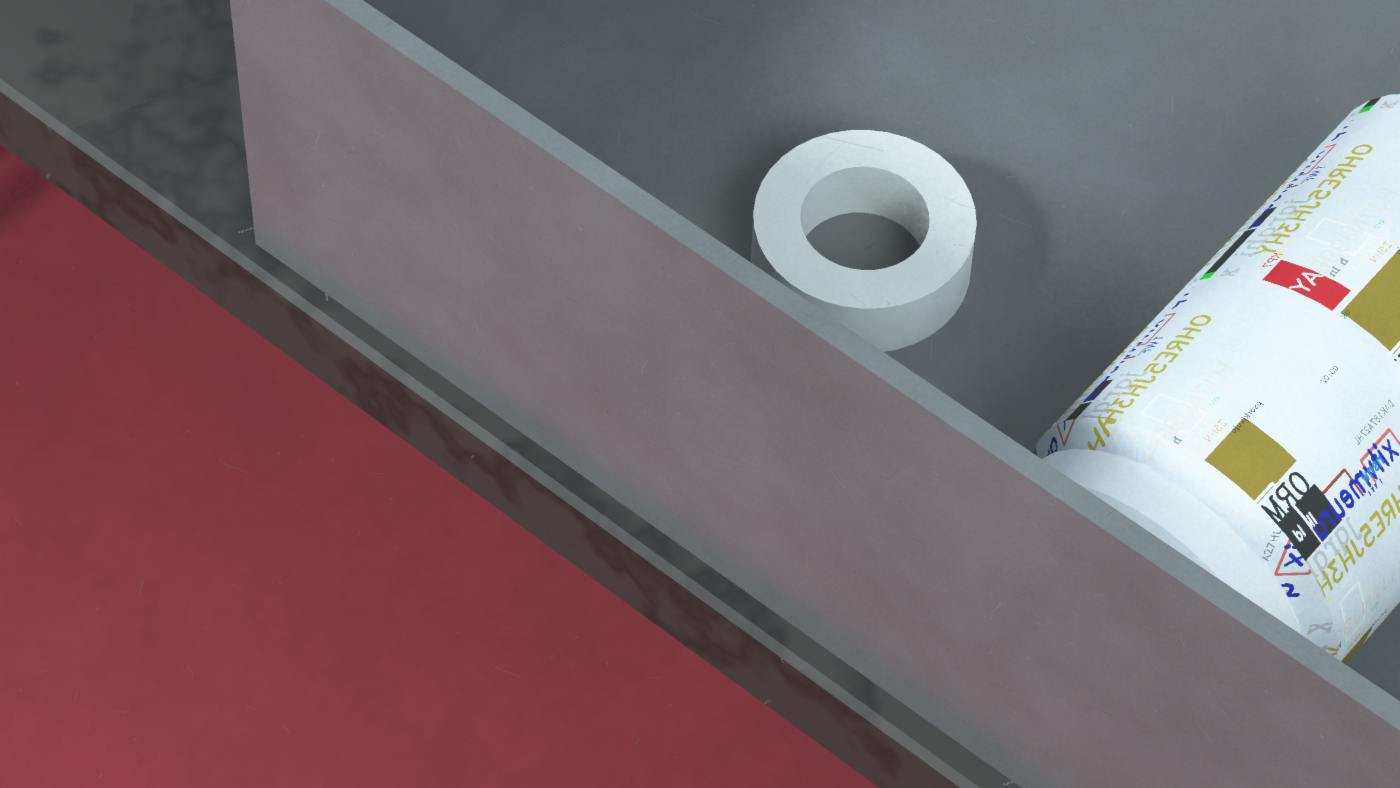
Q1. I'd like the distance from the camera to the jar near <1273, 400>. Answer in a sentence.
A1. That's 0.965 meters.

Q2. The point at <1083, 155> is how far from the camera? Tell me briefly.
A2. Roughly 1.111 meters from the viewpoint.

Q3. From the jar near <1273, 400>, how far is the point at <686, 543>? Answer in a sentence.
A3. It's about 0.156 meters.

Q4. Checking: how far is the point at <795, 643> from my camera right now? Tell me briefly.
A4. About 1.030 meters.

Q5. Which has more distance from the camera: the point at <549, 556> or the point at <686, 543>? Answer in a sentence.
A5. The point at <549, 556> is farther.

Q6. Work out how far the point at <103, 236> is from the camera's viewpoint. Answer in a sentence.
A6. I'd estimate 2.138 meters.

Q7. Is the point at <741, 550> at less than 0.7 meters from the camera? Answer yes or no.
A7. no

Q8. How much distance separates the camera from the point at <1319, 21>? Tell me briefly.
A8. Estimated at 1.138 meters.

